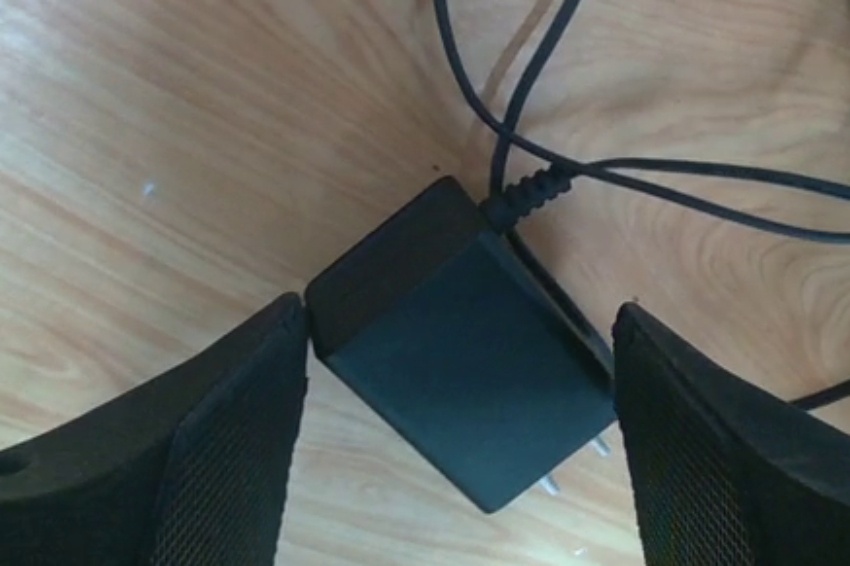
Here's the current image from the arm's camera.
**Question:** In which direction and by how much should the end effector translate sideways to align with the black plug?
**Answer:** 0.1 cm to the left

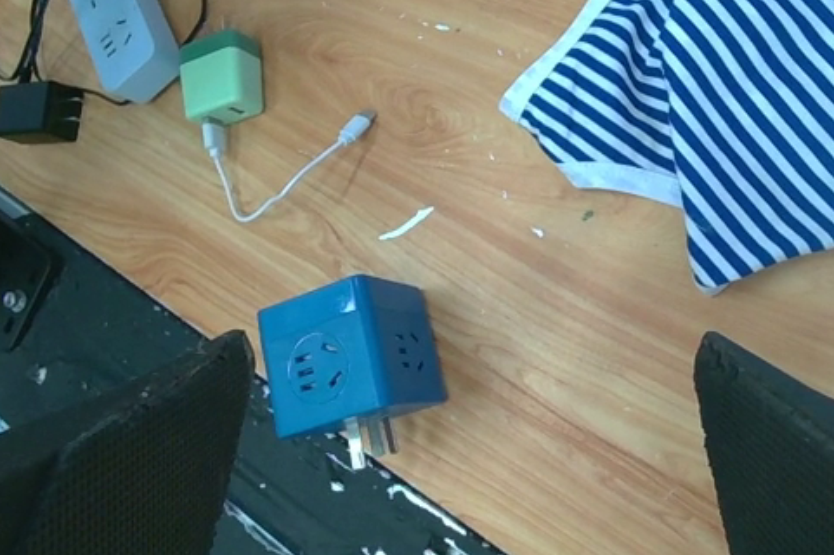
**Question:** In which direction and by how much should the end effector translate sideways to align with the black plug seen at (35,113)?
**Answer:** 29.0 cm to the left

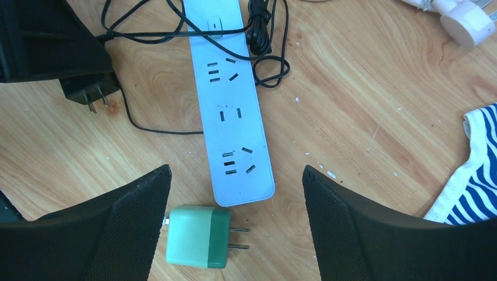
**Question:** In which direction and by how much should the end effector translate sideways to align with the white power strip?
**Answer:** 0.3 cm to the right

